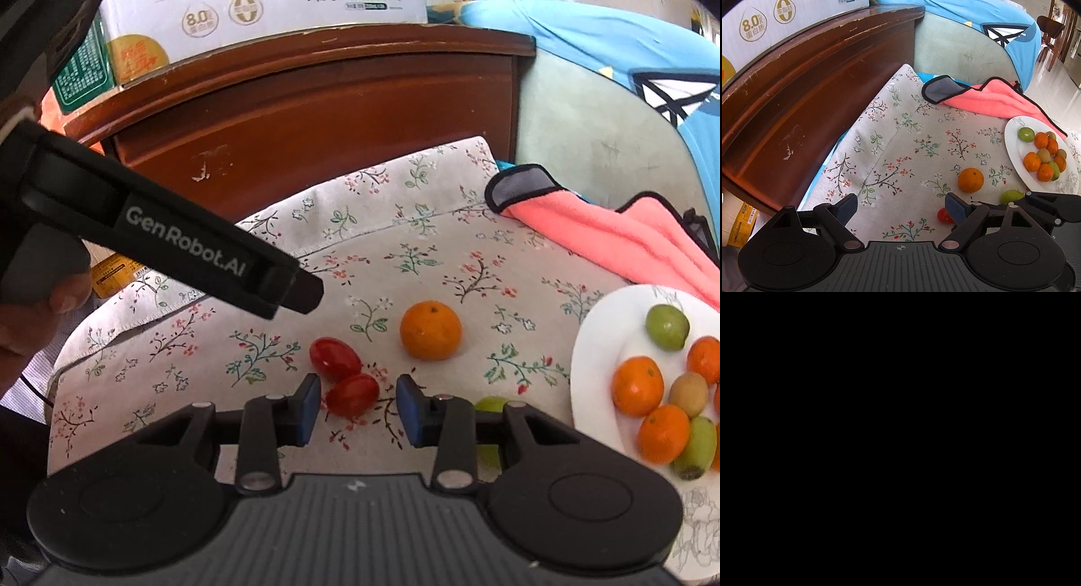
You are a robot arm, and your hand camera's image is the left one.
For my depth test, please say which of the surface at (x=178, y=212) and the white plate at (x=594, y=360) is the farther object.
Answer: the white plate at (x=594, y=360)
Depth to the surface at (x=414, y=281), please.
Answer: around 22.7cm
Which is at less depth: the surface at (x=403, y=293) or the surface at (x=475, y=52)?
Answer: the surface at (x=403, y=293)
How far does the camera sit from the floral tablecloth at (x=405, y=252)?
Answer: around 25.6cm
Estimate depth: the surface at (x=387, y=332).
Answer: around 19.8cm
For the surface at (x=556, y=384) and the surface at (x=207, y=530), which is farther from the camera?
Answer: the surface at (x=556, y=384)
